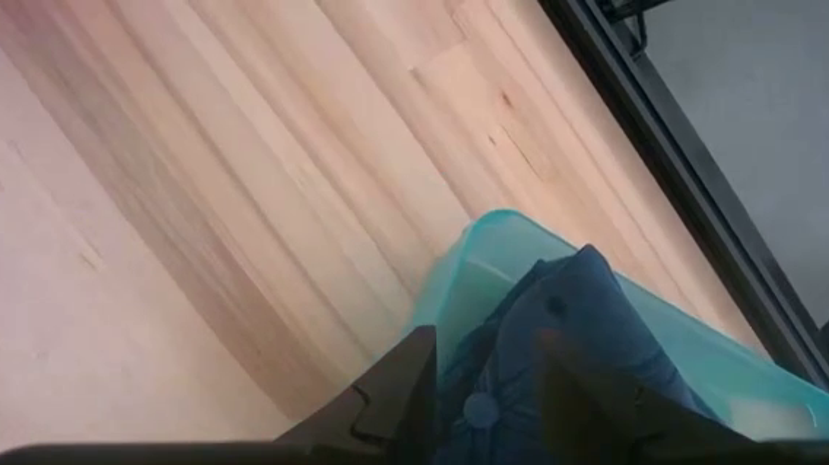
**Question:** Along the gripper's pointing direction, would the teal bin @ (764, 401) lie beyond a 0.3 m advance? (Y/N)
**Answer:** N

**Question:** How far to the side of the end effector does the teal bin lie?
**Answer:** 0.189 m right

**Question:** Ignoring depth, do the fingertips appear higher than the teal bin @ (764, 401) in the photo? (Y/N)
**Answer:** Y

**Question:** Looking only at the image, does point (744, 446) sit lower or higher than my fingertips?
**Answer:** lower

